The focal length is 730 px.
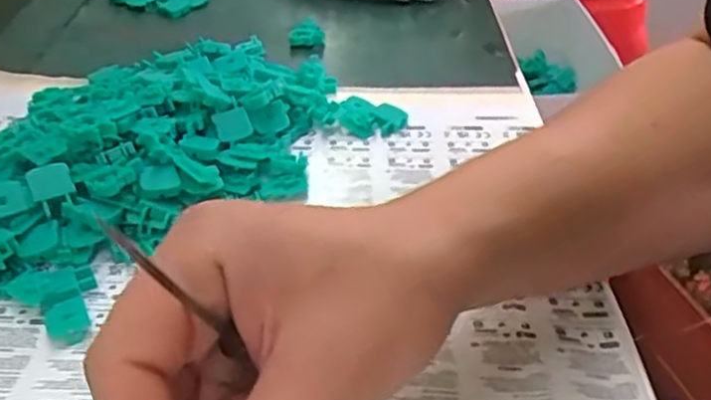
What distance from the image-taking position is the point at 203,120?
39.5 cm

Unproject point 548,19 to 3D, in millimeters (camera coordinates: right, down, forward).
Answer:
(244, -229, 933)

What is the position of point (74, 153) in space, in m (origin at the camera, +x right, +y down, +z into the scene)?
(-0.142, -0.023, 0.361)

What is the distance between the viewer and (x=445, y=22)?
1.934 ft

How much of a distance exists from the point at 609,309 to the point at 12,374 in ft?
0.831

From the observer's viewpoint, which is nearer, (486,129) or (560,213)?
(560,213)

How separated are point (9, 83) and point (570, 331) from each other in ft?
1.297

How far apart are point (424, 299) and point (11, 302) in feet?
0.678

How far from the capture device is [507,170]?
266 mm

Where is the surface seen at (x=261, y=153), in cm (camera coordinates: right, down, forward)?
(-5.2, -2.5, 39.6)

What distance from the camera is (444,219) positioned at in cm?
22.8

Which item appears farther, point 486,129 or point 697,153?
point 486,129

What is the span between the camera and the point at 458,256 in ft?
0.740

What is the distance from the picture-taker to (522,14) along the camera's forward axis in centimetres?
91.7

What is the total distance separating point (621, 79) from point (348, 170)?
0.496 ft

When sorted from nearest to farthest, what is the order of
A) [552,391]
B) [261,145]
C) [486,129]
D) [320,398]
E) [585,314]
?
[320,398], [552,391], [585,314], [261,145], [486,129]

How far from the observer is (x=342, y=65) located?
20.47 inches

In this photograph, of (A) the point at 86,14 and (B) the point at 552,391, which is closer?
(B) the point at 552,391

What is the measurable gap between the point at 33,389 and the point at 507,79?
0.357m

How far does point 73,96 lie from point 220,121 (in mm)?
118

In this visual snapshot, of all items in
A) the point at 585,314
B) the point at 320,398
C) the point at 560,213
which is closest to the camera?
the point at 320,398

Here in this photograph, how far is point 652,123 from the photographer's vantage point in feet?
1.012

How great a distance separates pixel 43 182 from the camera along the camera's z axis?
0.346 m
